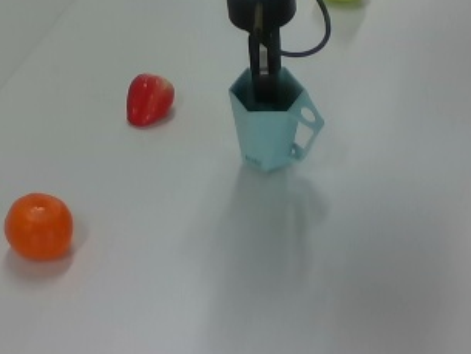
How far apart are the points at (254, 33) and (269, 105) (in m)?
0.123
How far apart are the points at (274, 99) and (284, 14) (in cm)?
12.8
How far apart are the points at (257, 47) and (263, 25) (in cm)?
2.9
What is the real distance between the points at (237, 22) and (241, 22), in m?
0.007
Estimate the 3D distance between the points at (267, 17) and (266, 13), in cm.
0.6
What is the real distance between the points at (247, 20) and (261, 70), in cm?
5.6
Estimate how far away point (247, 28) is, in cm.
101.1
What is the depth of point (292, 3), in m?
1.005
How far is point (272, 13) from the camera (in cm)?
99.2
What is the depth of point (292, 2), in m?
1.004
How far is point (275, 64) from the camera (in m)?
1.059
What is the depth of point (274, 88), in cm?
105.4
